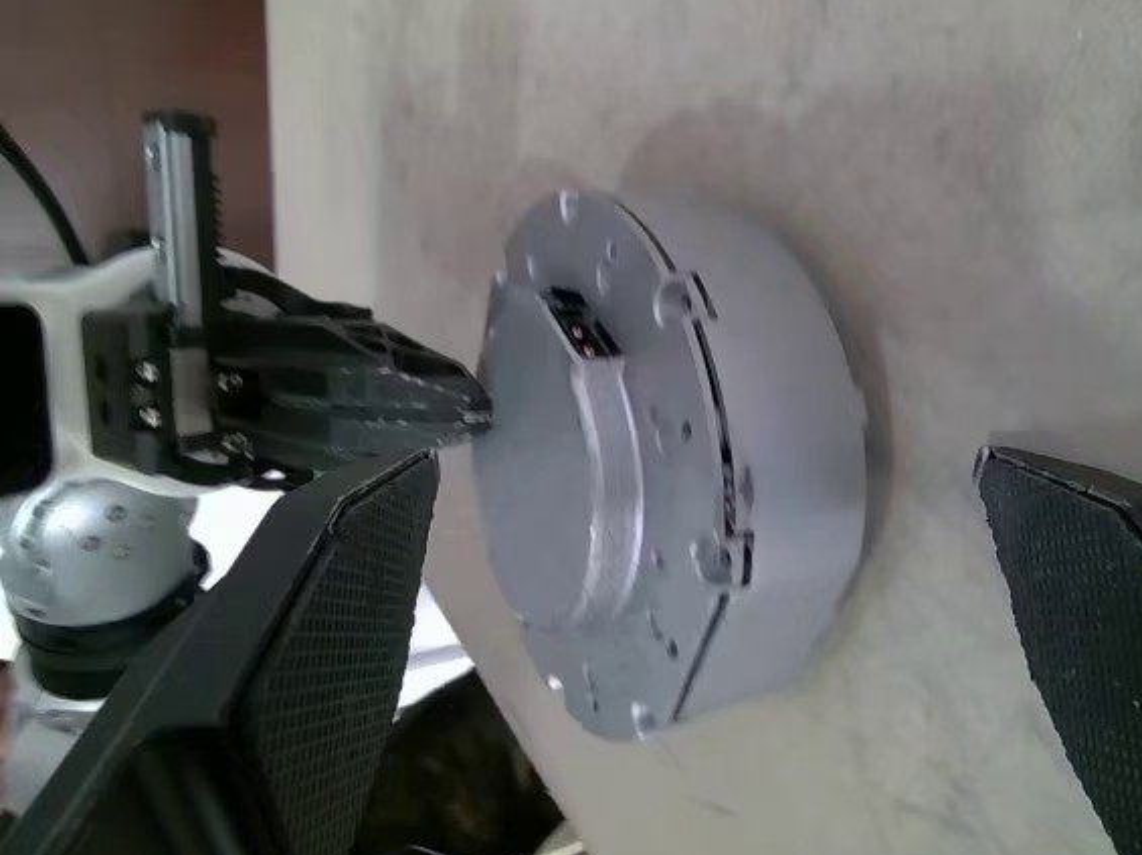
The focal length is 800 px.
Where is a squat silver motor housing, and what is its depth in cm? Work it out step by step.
Pixel: (672, 463)
Edges: (670, 203), (670, 724)
Span in the image = 724 - 203 = 521 px
Actual span ≈ 7.7 cm
Distance = focal length * actual span / span in the image = 800 * 7.7 / 521 = 11.8 cm
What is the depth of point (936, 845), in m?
0.12
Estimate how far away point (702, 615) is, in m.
0.11
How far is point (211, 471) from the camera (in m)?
0.19
